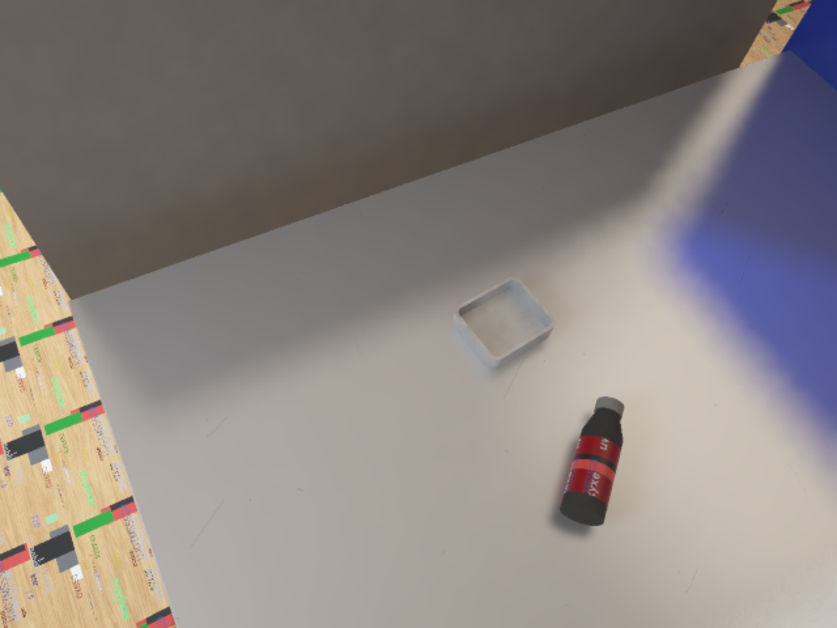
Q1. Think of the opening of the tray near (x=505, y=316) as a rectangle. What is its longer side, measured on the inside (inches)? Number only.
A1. 3.5

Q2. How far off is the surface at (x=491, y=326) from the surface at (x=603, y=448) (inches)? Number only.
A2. 7.7

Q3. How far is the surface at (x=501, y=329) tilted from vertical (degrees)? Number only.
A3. 90

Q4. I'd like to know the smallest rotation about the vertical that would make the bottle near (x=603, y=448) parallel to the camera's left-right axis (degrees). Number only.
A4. 69

